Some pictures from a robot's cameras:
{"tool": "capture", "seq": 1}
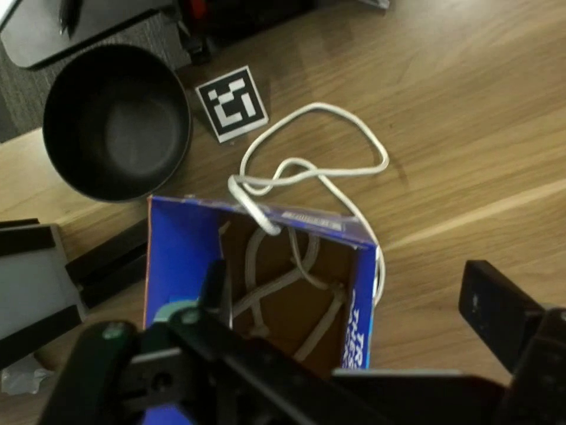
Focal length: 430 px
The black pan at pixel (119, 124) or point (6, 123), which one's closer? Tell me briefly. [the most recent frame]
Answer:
The black pan at pixel (119, 124), I think.
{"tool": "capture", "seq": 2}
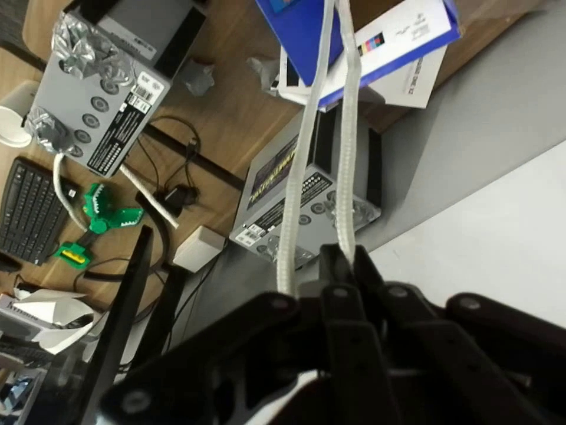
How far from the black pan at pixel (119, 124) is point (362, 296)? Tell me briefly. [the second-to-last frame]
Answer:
Around 37.1 cm.
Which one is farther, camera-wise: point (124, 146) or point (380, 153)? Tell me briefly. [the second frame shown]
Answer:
Point (380, 153).
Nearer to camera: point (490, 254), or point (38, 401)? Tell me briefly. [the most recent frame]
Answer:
The closer one is point (490, 254).
